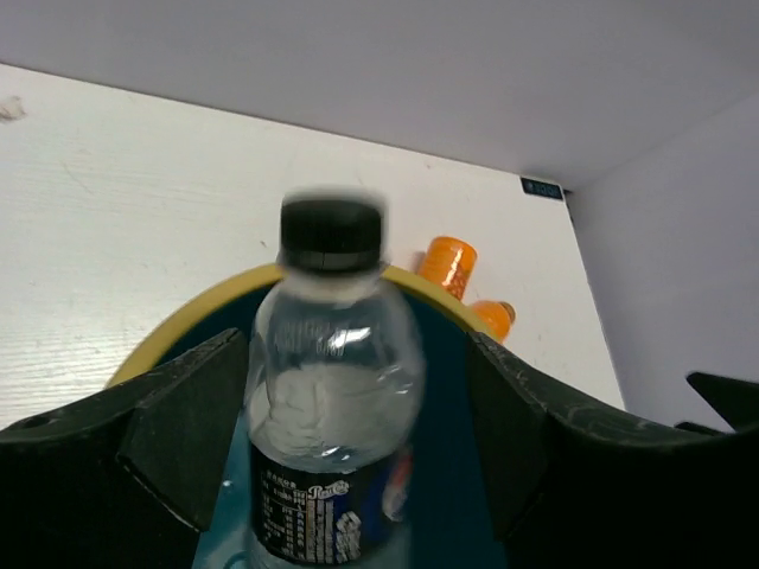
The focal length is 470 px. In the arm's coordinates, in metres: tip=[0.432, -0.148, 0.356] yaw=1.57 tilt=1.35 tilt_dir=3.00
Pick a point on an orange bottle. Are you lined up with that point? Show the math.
Orange bottle: at (446, 267)
Spot straight below the gripper: (169, 440)
Offset right in the picture ≈ 0.274 m
Offset up in the picture ≈ 0.214 m
Picture right, in the arm's axes = (cos(yaw), sin(yaw)) = (cos(1.57), sin(1.57)) = (0.001, 1.000)
Picture up, in the arm's axes = (-sin(yaw), cos(yaw)) = (-1.000, 0.001)
Move = offset right × picture right + offset up × picture up = 0.274 × (0.001, 1.000) + 0.214 × (-1.000, 0.001) = (-0.214, 0.274) m
New position = tip + move = (0.432, -0.148) + (-0.214, 0.274) = (0.218, 0.126) m
Distance to move = √((-0.214)² + 0.274²) = 0.348 m
Lined up (within 0.02 m)? 0.348 ≥ 0.02, so no
